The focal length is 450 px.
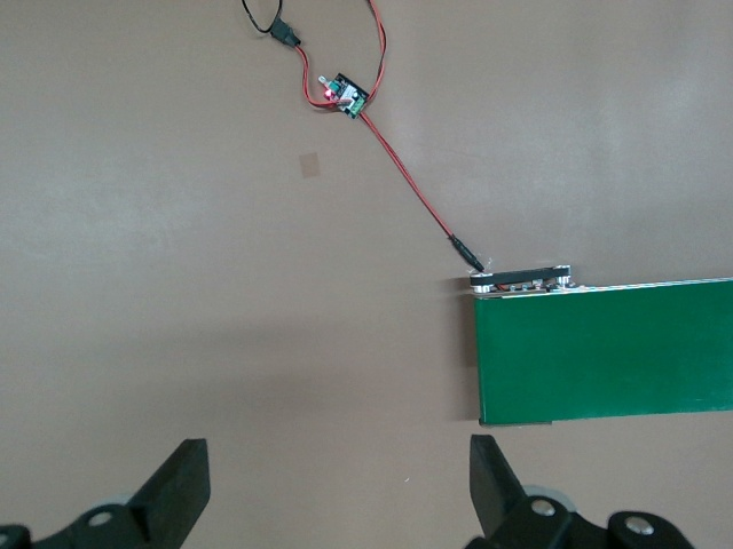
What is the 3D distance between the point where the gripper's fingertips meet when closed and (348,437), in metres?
0.46

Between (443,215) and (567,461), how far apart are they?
36.4 cm

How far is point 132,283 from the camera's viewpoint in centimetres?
59.6

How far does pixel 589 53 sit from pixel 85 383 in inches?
31.07

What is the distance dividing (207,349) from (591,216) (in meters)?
0.53

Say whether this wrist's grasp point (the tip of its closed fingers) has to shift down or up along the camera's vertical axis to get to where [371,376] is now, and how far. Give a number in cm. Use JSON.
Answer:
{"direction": "down", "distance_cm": 6.7}

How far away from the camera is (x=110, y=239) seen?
593 millimetres

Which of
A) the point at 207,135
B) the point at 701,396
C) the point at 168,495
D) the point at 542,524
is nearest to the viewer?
the point at 542,524

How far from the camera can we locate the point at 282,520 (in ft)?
2.02

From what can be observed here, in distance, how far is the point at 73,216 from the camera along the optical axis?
0.59m

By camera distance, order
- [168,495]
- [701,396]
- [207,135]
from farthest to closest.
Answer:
1. [207,135]
2. [701,396]
3. [168,495]

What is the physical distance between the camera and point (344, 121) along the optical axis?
1.836 feet

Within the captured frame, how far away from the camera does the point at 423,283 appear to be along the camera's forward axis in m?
0.57

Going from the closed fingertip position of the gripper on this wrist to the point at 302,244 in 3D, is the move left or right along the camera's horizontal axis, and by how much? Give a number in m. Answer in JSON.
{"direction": "left", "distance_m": 0.077}

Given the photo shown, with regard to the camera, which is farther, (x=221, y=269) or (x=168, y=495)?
(x=221, y=269)

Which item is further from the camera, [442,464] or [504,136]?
[442,464]

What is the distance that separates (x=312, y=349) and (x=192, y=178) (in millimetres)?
273

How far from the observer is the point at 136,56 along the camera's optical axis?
56.7 centimetres

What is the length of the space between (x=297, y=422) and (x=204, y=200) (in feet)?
1.05

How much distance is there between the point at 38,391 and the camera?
618mm

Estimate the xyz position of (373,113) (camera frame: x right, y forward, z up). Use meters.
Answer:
(0.005, 0.556, 0.208)

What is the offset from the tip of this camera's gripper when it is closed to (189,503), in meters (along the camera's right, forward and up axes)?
(-0.045, -0.030, -0.006)

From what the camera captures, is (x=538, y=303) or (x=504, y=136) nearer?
(x=538, y=303)

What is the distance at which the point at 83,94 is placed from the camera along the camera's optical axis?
1.889ft

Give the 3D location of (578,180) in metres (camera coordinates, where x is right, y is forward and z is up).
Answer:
(0.260, 0.549, 0.124)

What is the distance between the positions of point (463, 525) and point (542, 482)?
0.401 feet

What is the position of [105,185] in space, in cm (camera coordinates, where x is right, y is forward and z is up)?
(-35.2, 58.6, 12.5)
